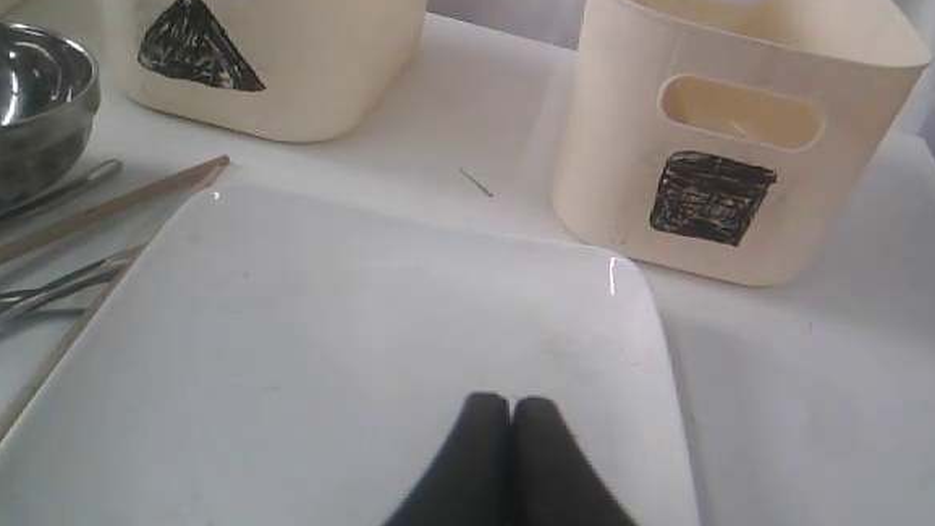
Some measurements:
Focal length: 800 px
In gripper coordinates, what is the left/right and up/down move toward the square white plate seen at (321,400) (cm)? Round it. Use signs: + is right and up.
(-6, -7)
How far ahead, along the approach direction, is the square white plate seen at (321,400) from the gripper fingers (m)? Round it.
0.14
